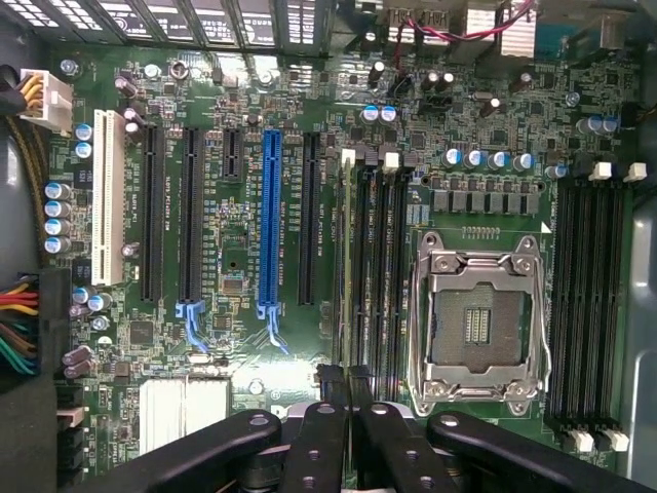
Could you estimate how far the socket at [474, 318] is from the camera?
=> Maybe 226 mm.
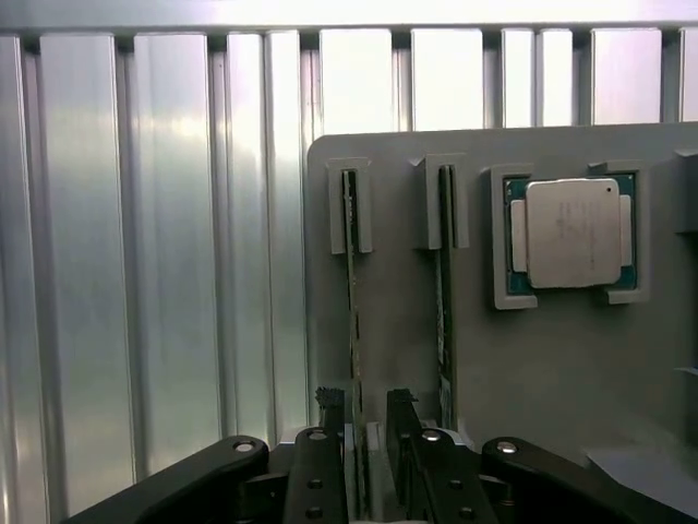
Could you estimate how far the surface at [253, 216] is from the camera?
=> Maybe 188 mm.
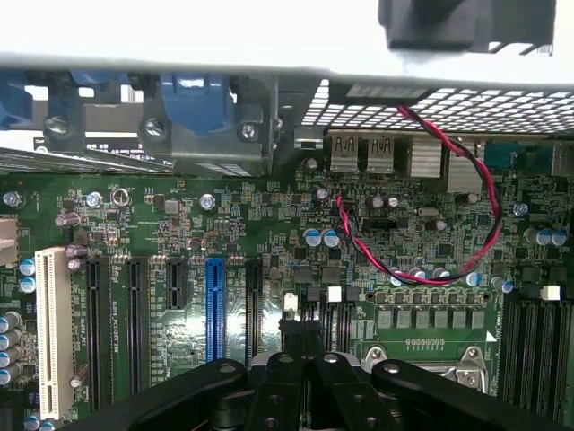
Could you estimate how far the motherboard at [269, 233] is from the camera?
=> Maybe 190 mm.
